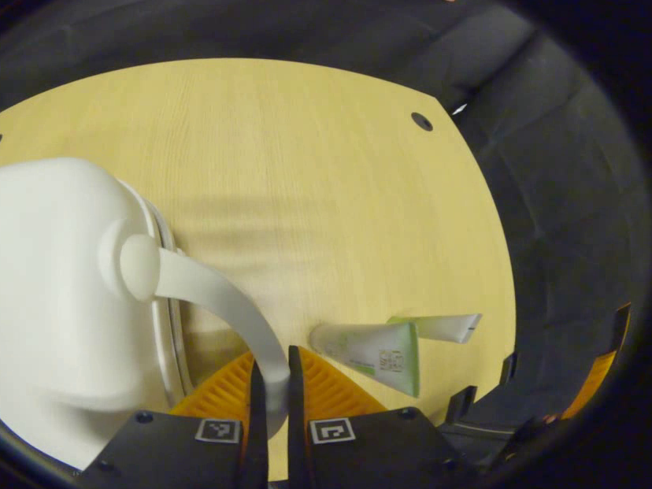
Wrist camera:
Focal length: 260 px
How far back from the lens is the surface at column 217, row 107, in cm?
24.3

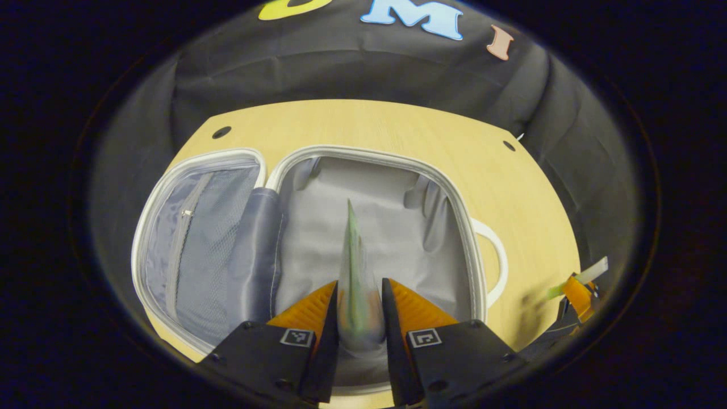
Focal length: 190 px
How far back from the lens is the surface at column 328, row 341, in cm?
6.1

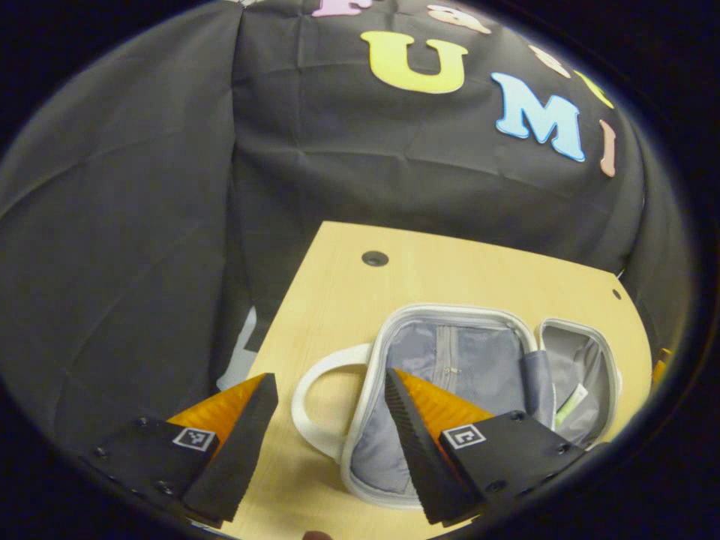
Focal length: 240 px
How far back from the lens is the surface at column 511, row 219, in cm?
72.6

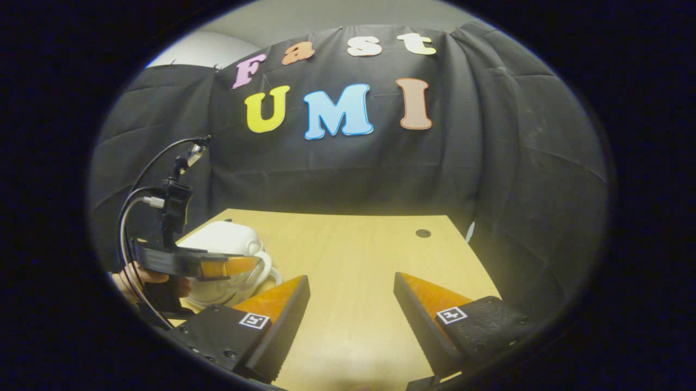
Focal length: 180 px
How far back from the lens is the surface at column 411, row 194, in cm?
79.4

